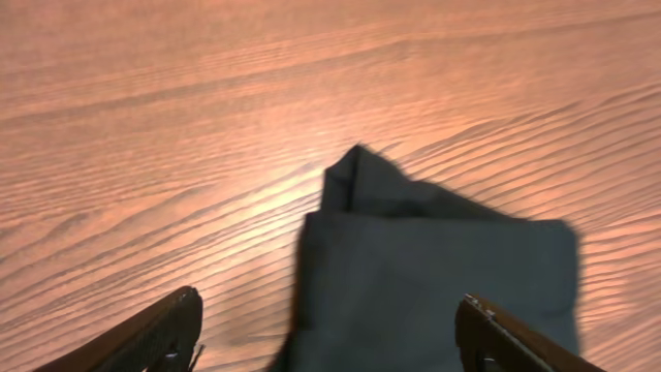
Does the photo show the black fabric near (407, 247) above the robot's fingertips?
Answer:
Yes.
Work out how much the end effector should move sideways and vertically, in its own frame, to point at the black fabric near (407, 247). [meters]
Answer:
It's 0.057 meters right and 0.079 meters down in the gripper's frame.
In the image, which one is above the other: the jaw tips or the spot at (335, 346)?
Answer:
In the image, the jaw tips are above the spot at (335, 346).
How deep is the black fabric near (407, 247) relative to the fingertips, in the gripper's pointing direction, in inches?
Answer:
Around 5.3 inches to go.
